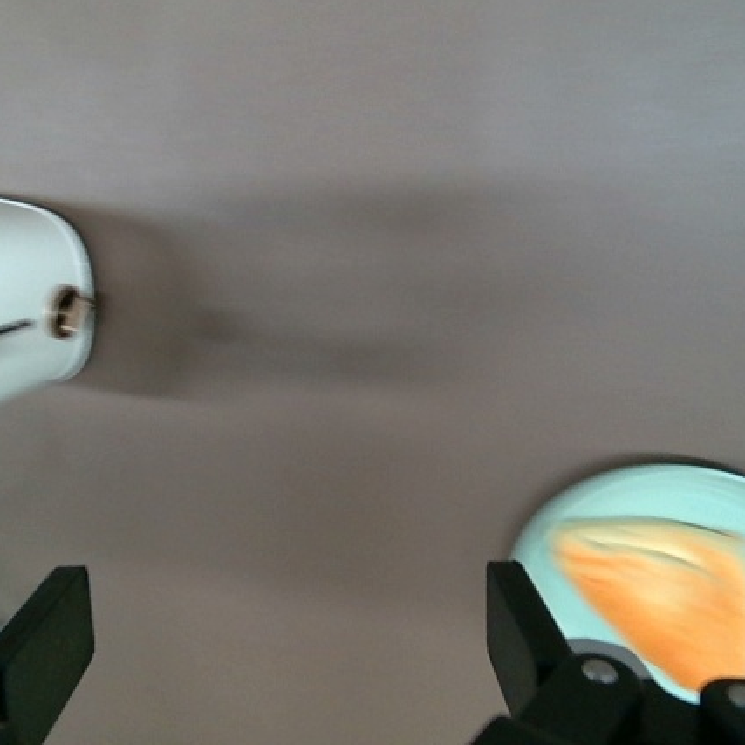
- to point at the button at [72, 313] how must the gripper move in left right and up down
- left 7.1 in; up 0.9 in
- Given the gripper's current pointing direction, how far ahead of the fingertips is the button at [72, 313]?
- around 12.7 in
